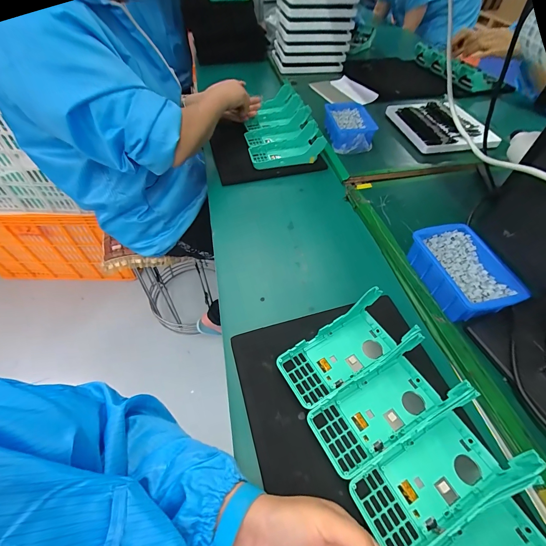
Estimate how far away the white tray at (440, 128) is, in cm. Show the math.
Edges: (386, 109), (501, 141)
Physical span ~ 31.4 cm
Span in pixels = sqrt((501 - 386)**2 + (141 - 109)**2) = 119 px
Focal length ~ 290 px
Distance from the camera = focal length * physical span / span in pixels = 290 * 31.4 / 119 = 76.5 cm
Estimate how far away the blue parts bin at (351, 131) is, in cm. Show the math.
Edges: (325, 128), (377, 128)
Physical span ~ 13.4 cm
Span in pixels = 377 - 325 = 52 px
Distance from the camera = focal length * physical span / span in pixels = 290 * 13.4 / 52 = 74.7 cm
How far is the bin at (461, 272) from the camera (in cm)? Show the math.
Edges: (434, 226), (493, 312)
Physical span ~ 15.8 cm
Span in pixels = sqrt((493 - 434)**2 + (312 - 226)**2) = 104 px
Distance from the camera = focal length * physical span / span in pixels = 290 * 15.8 / 104 = 44.1 cm
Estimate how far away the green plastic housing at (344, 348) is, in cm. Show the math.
Edges: (277, 368), (382, 292)
Physical span ~ 16.5 cm
Span in pixels = sqrt((382 - 277)**2 + (368 - 292)**2) = 130 px
Distance from the camera = focal length * physical span / span in pixels = 290 * 16.5 / 130 = 36.8 cm
